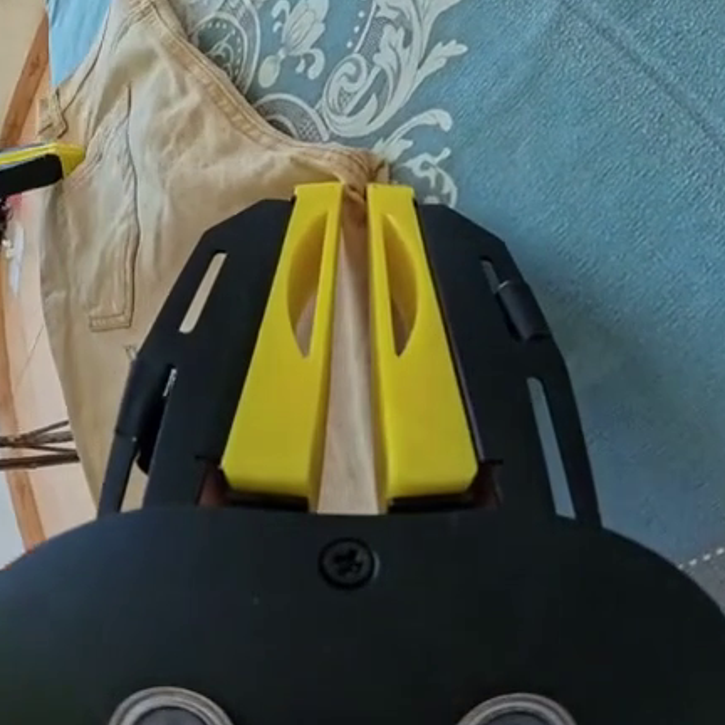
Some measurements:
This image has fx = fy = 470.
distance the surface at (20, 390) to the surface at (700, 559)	369.0 centimeters
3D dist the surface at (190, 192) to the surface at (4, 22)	347.1 centimeters
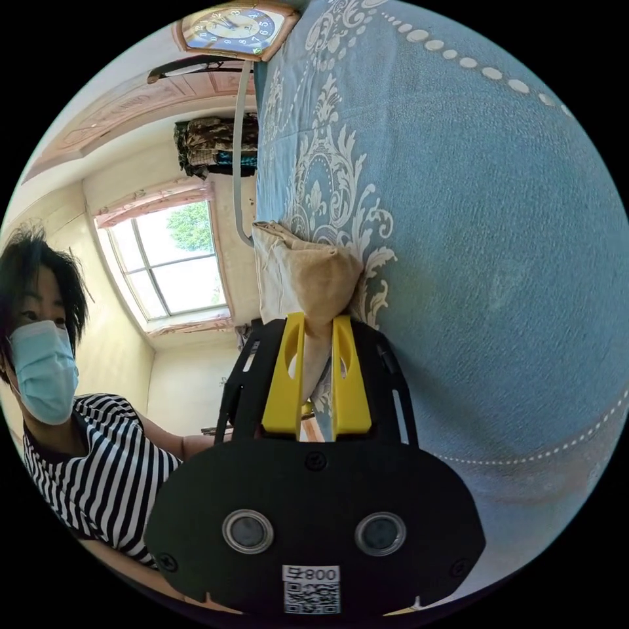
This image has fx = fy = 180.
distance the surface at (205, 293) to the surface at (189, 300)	42.3 centimeters
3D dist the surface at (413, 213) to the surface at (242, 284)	375.6 centimeters
